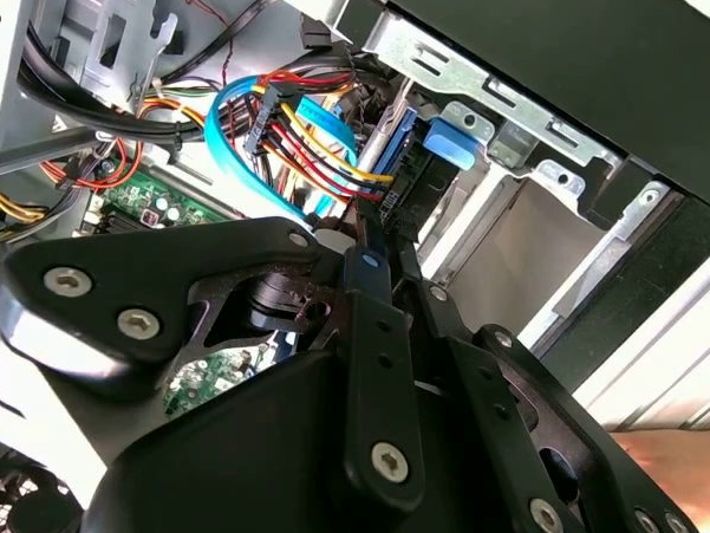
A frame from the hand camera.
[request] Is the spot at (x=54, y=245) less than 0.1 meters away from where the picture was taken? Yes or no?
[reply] Yes.
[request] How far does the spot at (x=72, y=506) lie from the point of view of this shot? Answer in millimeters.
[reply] 327 millimeters or so.
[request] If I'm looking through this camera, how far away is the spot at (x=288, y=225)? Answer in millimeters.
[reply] Roughly 117 millimeters from the viewpoint.
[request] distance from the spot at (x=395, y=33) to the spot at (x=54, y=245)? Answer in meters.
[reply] approx 0.102 meters
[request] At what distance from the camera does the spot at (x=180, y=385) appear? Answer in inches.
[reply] Approximately 15.1 inches.
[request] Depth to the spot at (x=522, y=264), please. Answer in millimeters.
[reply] I'd say 233 millimeters.
